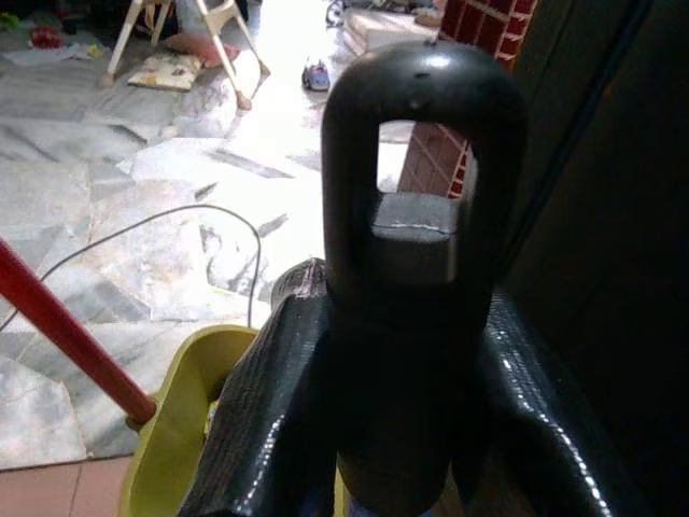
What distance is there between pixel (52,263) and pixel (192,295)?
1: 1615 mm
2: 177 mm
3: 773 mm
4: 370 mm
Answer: 4
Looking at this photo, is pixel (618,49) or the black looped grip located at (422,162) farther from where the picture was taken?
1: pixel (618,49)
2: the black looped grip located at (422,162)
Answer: 2
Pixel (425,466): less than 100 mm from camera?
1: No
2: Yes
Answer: 2
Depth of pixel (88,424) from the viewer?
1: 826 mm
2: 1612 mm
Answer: 1
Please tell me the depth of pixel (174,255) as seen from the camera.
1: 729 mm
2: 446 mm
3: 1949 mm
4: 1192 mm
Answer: 4
